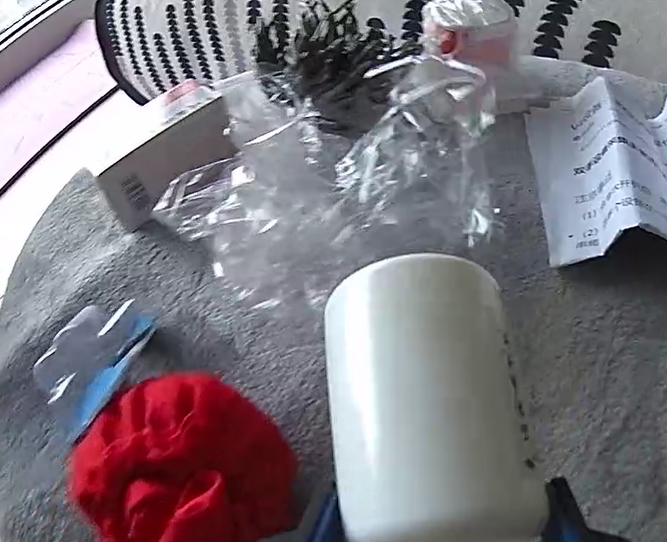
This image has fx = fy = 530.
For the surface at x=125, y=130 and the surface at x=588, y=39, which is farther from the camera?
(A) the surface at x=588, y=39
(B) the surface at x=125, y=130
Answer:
A
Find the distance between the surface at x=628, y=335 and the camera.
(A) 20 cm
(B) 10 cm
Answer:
A
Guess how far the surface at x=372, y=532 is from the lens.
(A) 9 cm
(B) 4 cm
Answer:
A
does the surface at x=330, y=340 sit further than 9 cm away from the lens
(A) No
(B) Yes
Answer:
B
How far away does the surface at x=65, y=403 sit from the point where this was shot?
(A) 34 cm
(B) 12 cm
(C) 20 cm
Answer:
C
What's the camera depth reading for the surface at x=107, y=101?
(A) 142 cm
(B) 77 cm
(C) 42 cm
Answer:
A
